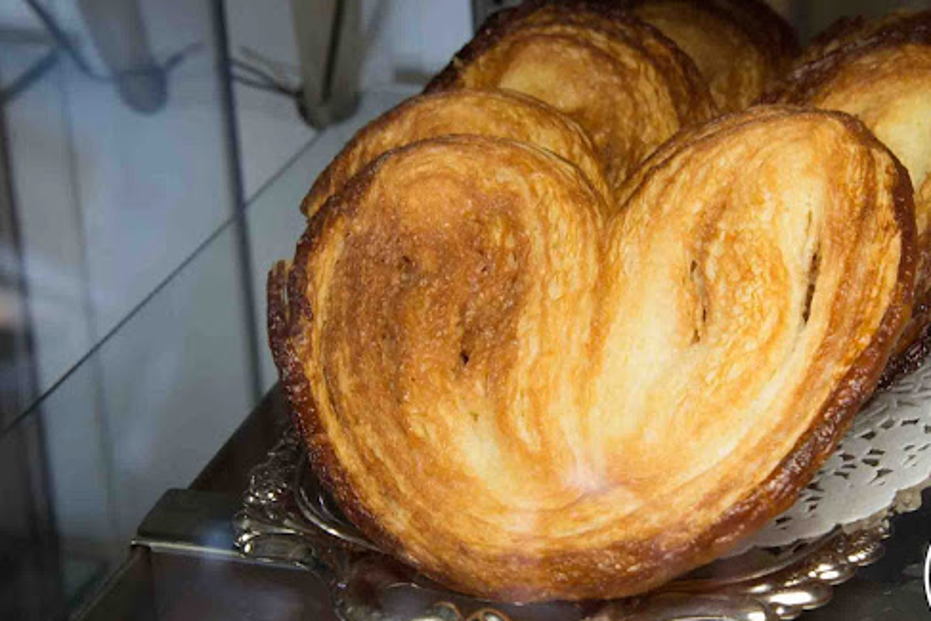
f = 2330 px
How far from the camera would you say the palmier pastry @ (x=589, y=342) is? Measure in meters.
0.508 meters
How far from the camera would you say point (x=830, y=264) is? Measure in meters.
0.493 meters
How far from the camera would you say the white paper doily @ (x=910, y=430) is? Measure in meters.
0.550 meters
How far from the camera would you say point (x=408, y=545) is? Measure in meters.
0.511 meters
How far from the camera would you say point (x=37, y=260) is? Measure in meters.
0.663 meters
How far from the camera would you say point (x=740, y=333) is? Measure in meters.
0.495 meters
